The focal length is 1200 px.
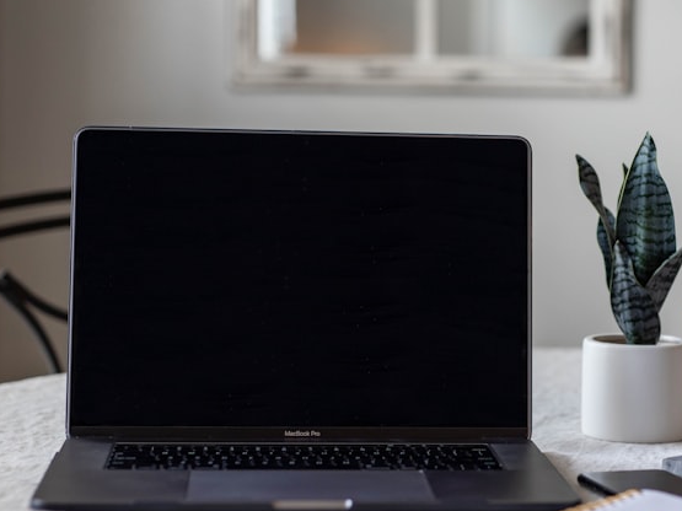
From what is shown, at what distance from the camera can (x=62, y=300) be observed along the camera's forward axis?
2872mm

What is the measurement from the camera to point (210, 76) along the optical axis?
9.25 ft

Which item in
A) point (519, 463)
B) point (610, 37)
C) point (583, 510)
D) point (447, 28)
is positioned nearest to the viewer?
point (583, 510)

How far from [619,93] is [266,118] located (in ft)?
2.71

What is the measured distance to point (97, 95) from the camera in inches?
112

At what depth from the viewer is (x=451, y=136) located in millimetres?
1013

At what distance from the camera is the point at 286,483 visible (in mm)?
831

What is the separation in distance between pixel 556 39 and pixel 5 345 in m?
1.53

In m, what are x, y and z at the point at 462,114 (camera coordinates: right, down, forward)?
(0.28, -0.33, 2.78)

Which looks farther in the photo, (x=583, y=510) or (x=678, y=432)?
(x=678, y=432)

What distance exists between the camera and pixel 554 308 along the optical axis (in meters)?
2.78

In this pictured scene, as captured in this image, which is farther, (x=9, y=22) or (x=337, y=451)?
(x=9, y=22)

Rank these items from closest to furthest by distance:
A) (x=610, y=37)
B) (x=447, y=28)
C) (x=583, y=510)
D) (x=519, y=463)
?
(x=583, y=510), (x=519, y=463), (x=610, y=37), (x=447, y=28)

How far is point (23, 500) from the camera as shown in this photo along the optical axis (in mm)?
812

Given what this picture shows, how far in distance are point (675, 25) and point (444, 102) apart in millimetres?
564

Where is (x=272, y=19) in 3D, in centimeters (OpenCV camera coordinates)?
(-16, -57, 290)

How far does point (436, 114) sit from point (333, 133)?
181 cm

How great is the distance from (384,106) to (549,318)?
63 cm

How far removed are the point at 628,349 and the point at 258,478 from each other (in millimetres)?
369

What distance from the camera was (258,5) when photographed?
283 cm

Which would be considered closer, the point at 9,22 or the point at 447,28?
the point at 9,22

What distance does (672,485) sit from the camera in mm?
830

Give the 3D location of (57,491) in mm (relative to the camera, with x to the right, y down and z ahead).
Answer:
(-187, 157, 804)
